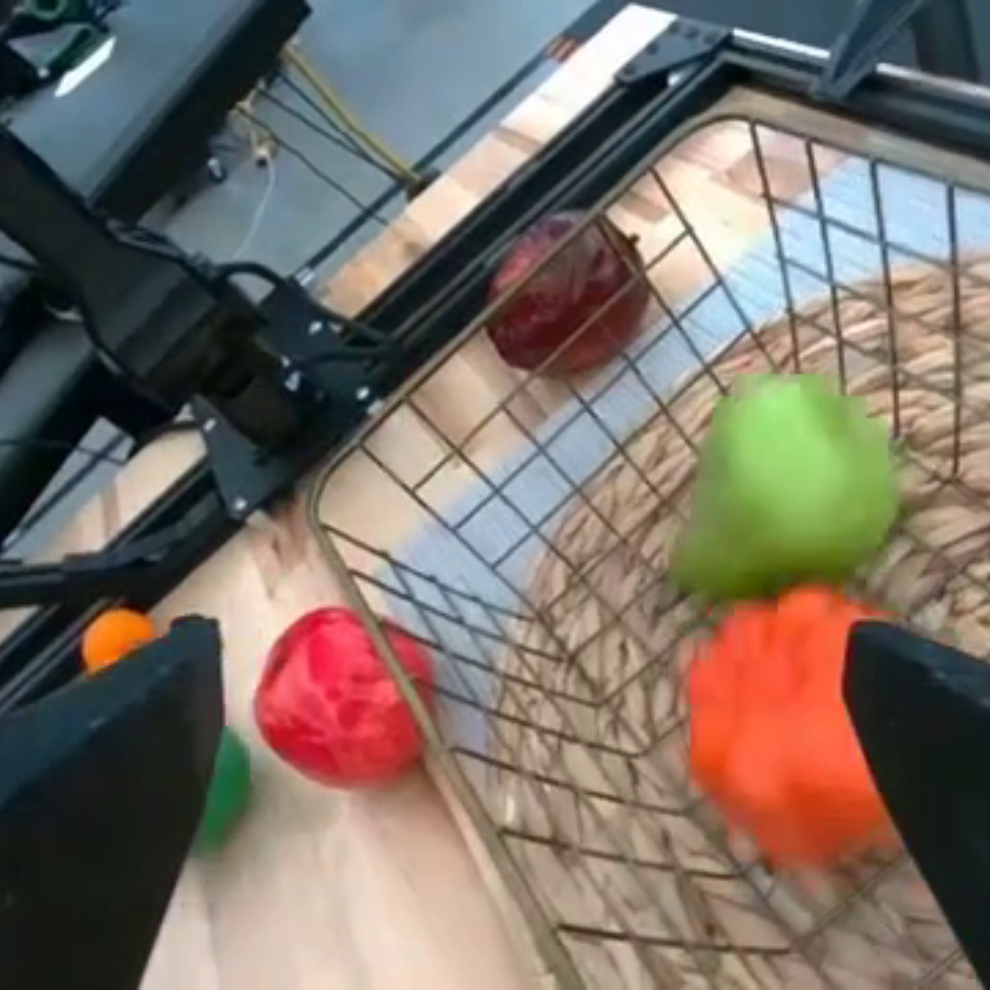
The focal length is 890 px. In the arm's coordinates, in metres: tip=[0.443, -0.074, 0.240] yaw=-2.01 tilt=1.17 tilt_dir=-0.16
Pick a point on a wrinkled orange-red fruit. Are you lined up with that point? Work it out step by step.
Wrinkled orange-red fruit: pixel (779, 765)
Going straight down, the gripper lands: below the picture
Offset right in the picture ≈ -0.013 m
Offset up in the picture ≈ 0.053 m
Picture right, in the arm's axes = (cos(yaw), sin(yaw)) = (cos(-2.01), sin(-2.01)) = (-0.425, -0.905)
Picture up, in the arm's axes = (-sin(yaw), cos(yaw)) = (0.905, -0.425)
Move = offset right · picture right + offset up · picture up = -0.013 · (-0.425, -0.905) + 0.053 · (0.905, -0.425) = (0.053, -0.011) m
New position = tip + move = (0.443, -0.074) + (0.053, -0.011) = (0.496, -0.085) m
Length of the move = √(0.053² + (-0.011)²) = 0.054 m
Lined up (within 0.02 m)? 0.054 ≥ 0.02, so no
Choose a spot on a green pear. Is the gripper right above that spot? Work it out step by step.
Green pear: pixel (796, 485)
Going straight down, the gripper lands: below the picture
Offset right in the picture ≈ 0.015 m
Offset up in the picture ≈ 0.149 m
Picture right, in the arm's axes = (cos(yaw), sin(yaw)) = (cos(-2.01), sin(-2.01)) = (-0.425, -0.905)
Picture up, in the arm's axes = (-sin(yaw), cos(yaw)) = (0.905, -0.425)
Move = offset right · picture right + offset up · picture up = 0.015 · (-0.425, -0.905) + 0.149 · (0.905, -0.425) = (0.128, -0.077) m
New position = tip + move = (0.443, -0.074) + (0.128, -0.077) = (0.571, -0.151) m
Length of the move = √(0.128² + (-0.077)²) = 0.149 m
Lined up (within 0.02 m)? 0.149 ≥ 0.02, so no
